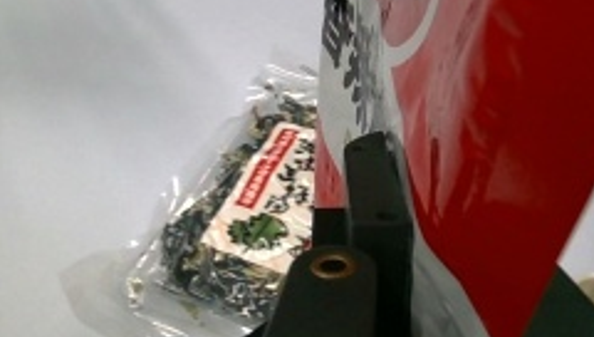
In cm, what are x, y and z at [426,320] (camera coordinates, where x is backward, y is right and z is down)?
(-7.4, 1.8, 2.1)

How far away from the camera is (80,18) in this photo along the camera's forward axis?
52.6 centimetres

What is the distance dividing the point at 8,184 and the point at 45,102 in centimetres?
8.5

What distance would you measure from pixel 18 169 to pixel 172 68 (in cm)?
14.5

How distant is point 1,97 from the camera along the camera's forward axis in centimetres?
45.1

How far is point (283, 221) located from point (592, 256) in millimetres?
202

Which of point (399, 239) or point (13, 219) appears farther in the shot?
point (13, 219)

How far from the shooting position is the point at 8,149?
1.359 feet

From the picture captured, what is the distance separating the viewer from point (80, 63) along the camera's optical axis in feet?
1.58

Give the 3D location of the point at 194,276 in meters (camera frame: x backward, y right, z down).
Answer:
(-0.323, -0.059, 0.062)

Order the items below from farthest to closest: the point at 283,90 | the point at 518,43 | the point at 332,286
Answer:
the point at 283,90, the point at 332,286, the point at 518,43

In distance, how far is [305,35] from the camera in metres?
0.51

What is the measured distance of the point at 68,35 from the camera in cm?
50.6

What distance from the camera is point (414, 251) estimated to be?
0.248 feet

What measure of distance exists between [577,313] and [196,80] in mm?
427

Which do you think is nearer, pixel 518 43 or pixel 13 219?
pixel 518 43

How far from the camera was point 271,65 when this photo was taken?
1.551 ft

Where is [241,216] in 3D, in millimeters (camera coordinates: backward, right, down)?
(-346, -34, 30)

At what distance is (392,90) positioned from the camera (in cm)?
8.6

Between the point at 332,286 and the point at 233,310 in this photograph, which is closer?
the point at 332,286

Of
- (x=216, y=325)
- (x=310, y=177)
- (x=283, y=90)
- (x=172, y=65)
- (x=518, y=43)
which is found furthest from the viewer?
(x=172, y=65)

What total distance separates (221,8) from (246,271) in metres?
0.31

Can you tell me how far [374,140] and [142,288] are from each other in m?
0.25
